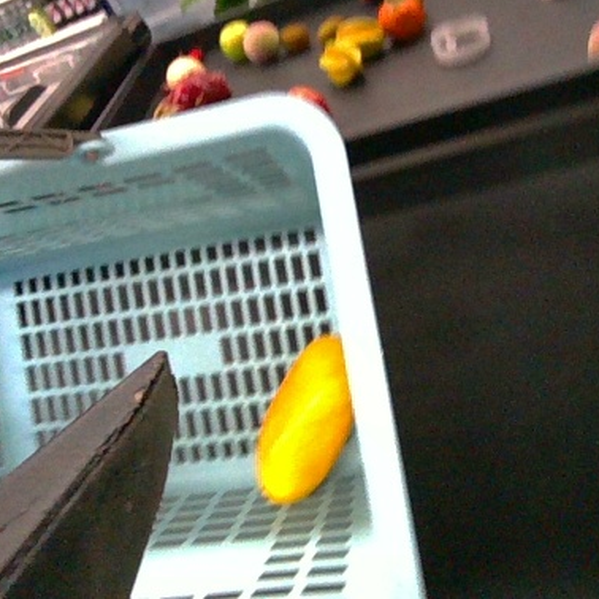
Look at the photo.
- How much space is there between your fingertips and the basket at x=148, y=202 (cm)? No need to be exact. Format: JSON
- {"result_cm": 33}
